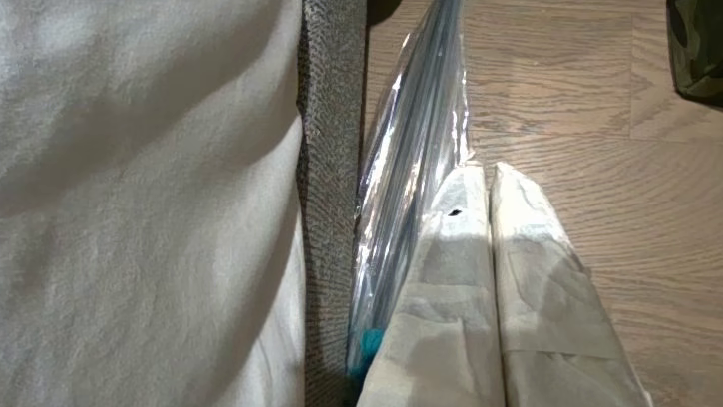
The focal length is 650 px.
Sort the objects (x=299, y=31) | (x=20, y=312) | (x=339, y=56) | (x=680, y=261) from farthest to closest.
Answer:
(x=680, y=261), (x=339, y=56), (x=299, y=31), (x=20, y=312)

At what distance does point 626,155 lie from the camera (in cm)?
61.8

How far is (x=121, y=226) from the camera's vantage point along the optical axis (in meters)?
0.162

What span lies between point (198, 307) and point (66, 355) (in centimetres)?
5.8

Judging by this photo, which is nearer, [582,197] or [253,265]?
[253,265]

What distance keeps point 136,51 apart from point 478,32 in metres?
0.533

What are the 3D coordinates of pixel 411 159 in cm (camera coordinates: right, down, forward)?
(4.8, -4.2, 61.1)

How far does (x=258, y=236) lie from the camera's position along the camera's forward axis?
23.2 cm

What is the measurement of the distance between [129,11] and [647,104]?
57.7cm

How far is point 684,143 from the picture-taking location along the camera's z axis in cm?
61.3

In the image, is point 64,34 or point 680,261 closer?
point 64,34

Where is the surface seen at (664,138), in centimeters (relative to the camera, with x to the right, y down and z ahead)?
(30.2, -6.5, 61.6)

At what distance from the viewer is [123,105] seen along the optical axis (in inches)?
6.34

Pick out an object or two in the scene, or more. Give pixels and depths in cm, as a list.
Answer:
- bag [713,18]: 53.6 cm

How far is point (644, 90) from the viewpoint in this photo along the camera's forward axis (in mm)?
624

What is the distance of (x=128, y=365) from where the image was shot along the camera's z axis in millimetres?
164

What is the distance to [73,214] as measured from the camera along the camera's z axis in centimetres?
14.5

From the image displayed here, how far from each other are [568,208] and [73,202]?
54.8 centimetres
